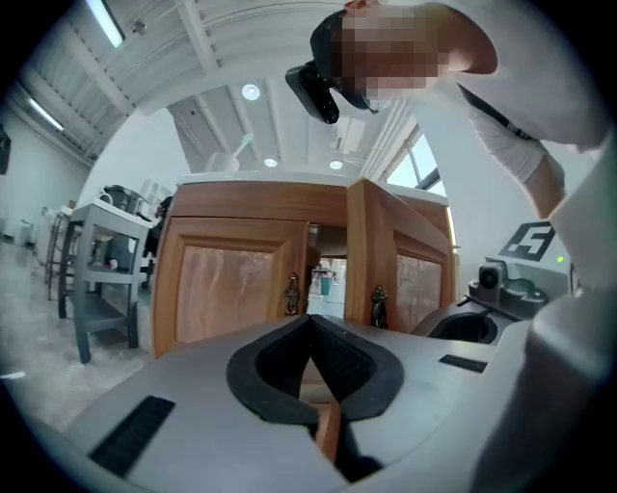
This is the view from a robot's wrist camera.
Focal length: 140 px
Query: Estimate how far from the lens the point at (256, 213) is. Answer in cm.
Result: The point at (256, 213) has a depth from the camera of 22.9 centimeters.
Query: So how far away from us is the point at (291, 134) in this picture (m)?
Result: The estimated depth of the point at (291, 134) from the camera is 5.698 meters.
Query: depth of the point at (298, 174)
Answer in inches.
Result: The point at (298, 174) sits 9.8 inches from the camera.
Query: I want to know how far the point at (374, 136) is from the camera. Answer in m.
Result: The range from the camera to the point at (374, 136) is 4.674 meters.
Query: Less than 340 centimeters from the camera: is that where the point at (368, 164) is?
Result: No.
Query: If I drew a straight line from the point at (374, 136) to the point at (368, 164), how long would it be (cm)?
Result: The 3D distance between the point at (374, 136) and the point at (368, 164) comes to 117.5 centimeters.
